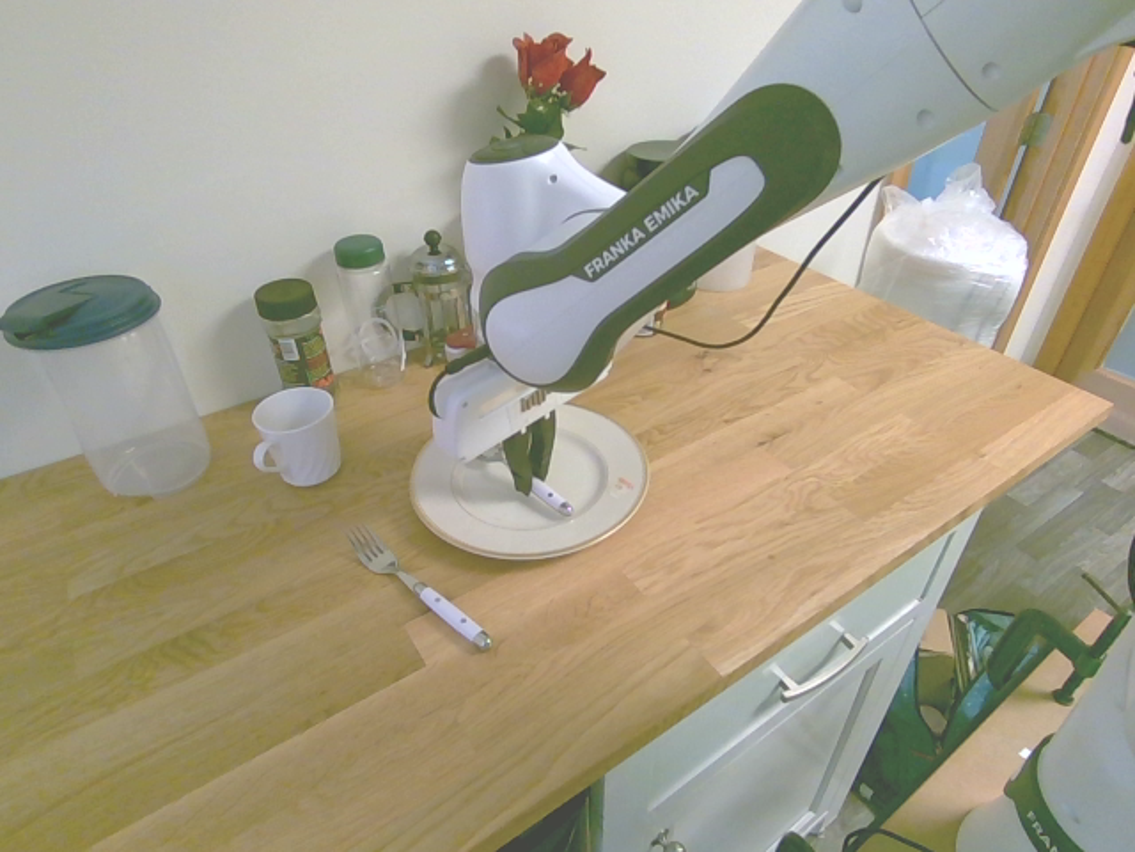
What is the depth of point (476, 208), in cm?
52.4
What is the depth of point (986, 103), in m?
0.338
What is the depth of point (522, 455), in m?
0.695
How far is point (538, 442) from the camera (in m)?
0.712
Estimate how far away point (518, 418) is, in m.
0.651
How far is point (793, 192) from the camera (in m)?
0.349
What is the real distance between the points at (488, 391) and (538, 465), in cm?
15.3
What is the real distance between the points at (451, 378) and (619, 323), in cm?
20.8
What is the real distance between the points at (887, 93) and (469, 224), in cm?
31.0
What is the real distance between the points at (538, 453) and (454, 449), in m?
0.129
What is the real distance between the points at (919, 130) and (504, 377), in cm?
36.6
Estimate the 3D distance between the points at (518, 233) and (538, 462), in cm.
27.7
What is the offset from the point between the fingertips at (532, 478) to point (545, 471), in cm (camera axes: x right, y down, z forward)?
1.4, -0.8, -0.8
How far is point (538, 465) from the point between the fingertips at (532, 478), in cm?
2.0
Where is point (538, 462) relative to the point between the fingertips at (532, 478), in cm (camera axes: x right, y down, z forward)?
0.6, -1.8, -1.6
